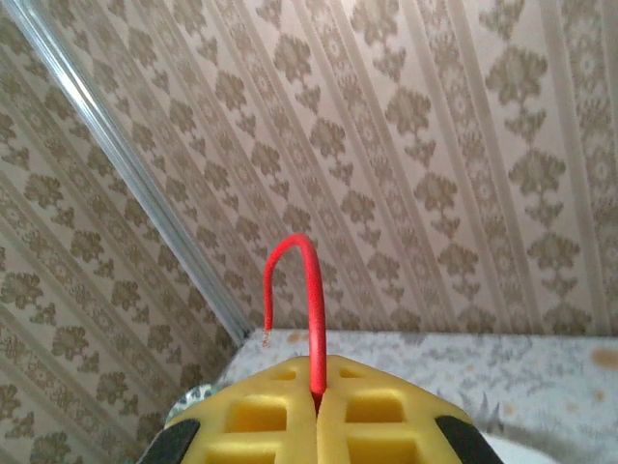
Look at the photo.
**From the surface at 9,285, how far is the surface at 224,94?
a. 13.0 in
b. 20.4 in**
b.

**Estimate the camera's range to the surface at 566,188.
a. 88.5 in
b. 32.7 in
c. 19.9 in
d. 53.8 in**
c.

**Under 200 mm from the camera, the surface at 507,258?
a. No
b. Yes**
a.

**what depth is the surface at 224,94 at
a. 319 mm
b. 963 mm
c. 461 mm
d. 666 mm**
d.

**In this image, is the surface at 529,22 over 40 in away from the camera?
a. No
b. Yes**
a.

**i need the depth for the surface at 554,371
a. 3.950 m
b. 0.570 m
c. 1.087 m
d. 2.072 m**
b.

